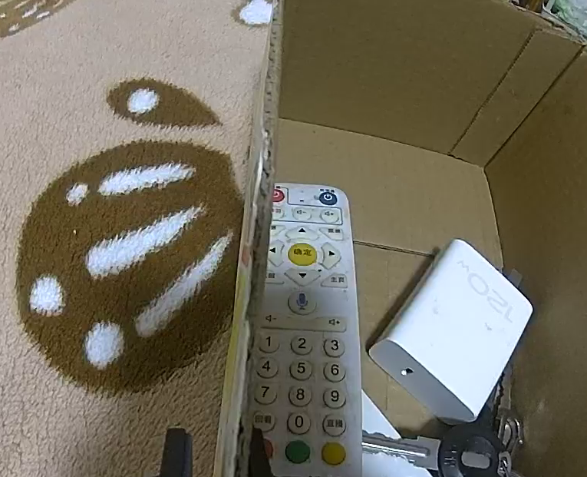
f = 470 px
is the camera less than 21 centimetres away from the cardboard box at 256,251
[a] No [b] Yes
[b]

How far into the scene is pixel 309,131, counting from the camera?
[a] 24.6 centimetres [b] 12.3 centimetres
[a]

Quick check: how far is the white remote control at 306,351 from the white charger block at 456,328?
[a] 42.2 centimetres [b] 6.5 centimetres [c] 22.7 centimetres [d] 12.2 centimetres
[b]

Report the depth value at the white remote control at 306,351.
[a] 16.2 centimetres [b] 7.9 centimetres
[a]

